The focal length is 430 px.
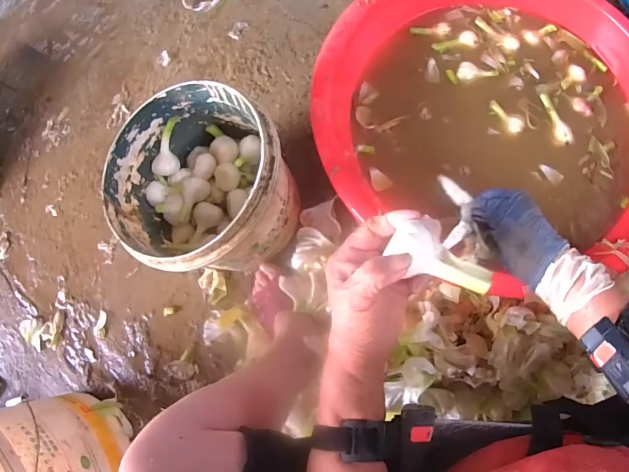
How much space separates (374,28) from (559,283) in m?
0.513

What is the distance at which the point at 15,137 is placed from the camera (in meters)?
0.916

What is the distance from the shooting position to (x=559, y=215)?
1.912 ft

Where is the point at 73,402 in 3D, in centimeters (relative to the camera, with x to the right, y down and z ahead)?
(-46.2, 28.5, 66.5)

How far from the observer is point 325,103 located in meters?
0.587

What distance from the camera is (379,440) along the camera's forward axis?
1.041 ft

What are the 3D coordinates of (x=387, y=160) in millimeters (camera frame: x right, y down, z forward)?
(109, -117, 647)

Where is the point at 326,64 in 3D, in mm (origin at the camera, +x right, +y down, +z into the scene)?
(11, -254, 599)

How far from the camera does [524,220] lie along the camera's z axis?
351mm

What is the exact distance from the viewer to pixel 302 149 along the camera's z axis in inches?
29.97

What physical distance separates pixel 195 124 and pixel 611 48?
28.11 inches

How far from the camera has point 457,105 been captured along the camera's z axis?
0.641 m

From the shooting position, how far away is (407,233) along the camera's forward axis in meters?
0.310

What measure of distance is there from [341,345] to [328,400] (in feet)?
0.154

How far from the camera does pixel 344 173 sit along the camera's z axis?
0.580 m
